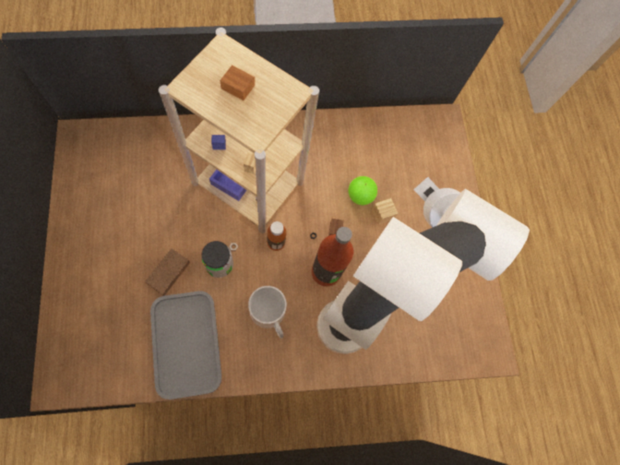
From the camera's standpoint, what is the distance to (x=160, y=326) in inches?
44.43

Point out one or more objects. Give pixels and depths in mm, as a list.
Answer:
- box [167, 272]: 1151 mm
- block [237, 82]: 859 mm
- tray [185, 345]: 1119 mm

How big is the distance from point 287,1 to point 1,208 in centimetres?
185.5

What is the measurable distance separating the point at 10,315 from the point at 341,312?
70.5 cm

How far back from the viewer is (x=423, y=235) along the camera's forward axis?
2.180 ft

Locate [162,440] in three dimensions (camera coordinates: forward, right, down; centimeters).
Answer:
(187.3, -59.1, 83.5)

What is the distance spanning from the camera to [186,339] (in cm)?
112.4

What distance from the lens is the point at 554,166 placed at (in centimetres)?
244.0

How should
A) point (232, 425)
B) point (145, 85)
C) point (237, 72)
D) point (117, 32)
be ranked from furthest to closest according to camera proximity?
1. point (232, 425)
2. point (145, 85)
3. point (117, 32)
4. point (237, 72)

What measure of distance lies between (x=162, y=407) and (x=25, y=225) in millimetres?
1119

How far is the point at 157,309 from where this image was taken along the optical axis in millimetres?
1140

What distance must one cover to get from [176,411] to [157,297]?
965 mm

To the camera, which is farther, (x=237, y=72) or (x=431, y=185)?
(x=431, y=185)

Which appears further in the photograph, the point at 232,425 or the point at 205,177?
the point at 232,425

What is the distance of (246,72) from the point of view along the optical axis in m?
0.900

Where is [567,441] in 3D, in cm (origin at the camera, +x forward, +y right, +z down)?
(201.6, 105.8, 86.1)

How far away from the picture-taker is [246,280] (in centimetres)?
118.7

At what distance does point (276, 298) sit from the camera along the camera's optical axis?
117.4 centimetres
